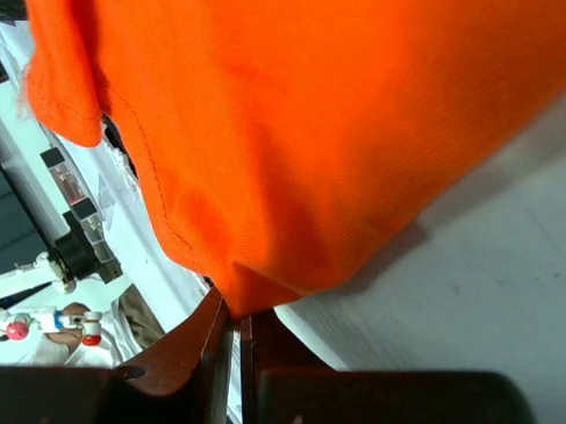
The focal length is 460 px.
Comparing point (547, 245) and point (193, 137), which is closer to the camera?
point (547, 245)

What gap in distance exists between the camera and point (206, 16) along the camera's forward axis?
0.255 feet

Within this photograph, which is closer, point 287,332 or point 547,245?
point 547,245

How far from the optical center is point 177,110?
11.2 cm

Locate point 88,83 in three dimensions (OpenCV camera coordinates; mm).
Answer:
(-64, -42, 149)

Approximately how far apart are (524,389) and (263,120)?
6.2cm

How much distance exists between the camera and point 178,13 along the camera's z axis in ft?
0.289

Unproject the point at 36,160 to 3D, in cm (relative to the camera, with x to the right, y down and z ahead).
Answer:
(-126.7, -26.4, 228.4)

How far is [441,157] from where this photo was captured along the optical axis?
0.059 m

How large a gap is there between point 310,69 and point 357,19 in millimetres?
13

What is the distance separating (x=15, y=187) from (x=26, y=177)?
74 millimetres

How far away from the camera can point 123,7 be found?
0.371ft

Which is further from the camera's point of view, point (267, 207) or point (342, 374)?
point (267, 207)

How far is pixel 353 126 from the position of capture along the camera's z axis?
0.218ft

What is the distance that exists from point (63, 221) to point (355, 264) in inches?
94.19

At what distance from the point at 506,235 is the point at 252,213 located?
4.7cm

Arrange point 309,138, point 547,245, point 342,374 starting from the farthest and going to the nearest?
point 309,138 → point 547,245 → point 342,374

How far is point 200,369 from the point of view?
7.5 centimetres

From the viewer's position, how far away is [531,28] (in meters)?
0.044

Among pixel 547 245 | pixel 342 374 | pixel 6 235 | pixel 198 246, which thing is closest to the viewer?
pixel 342 374

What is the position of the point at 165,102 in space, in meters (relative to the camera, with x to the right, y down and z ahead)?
(-0.030, -0.028, 0.117)

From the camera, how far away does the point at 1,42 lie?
64.6cm
